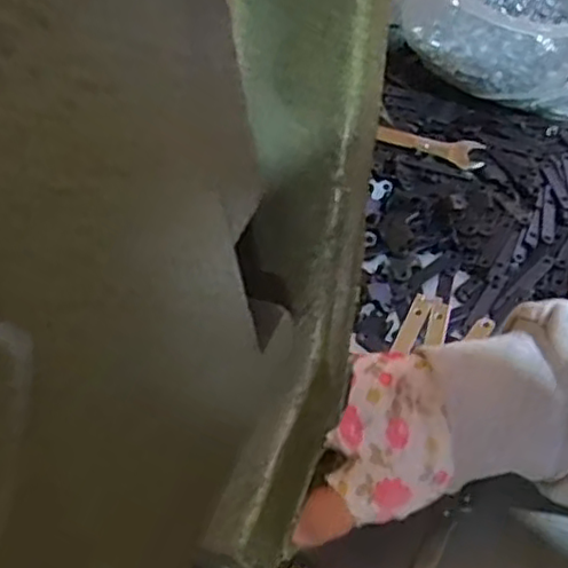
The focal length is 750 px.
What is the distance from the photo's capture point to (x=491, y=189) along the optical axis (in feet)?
1.65

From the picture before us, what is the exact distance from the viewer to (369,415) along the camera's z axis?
0.31 metres

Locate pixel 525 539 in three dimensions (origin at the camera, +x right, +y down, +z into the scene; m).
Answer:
(0.115, 0.122, 0.346)

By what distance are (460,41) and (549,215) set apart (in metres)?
0.16

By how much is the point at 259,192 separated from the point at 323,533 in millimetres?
201

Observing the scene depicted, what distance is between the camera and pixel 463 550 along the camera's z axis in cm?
34.8

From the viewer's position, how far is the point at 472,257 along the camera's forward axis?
0.46 metres

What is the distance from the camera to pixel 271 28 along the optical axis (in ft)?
0.50

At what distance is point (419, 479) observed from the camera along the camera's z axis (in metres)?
0.30

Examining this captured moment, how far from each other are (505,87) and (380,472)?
344 mm

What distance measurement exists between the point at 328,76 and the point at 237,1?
23 millimetres

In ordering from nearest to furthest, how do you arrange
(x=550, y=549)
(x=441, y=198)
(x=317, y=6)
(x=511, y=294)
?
(x=317, y=6)
(x=550, y=549)
(x=511, y=294)
(x=441, y=198)

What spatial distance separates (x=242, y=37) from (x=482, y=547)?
0.28 m

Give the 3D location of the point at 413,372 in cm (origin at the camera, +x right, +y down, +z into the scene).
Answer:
(5.5, 3.7, 31.2)

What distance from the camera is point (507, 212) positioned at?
1.589ft

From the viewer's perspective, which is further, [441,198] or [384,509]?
[441,198]

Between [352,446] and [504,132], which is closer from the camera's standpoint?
[352,446]

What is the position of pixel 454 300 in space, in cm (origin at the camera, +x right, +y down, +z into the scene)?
(10.2, 1.0, 44.5)

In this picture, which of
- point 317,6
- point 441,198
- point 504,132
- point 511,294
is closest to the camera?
point 317,6

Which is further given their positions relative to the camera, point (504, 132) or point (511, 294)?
point (504, 132)

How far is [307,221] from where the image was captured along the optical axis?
0.16 meters

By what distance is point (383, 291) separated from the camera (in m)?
0.46

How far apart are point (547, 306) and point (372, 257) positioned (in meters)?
0.17
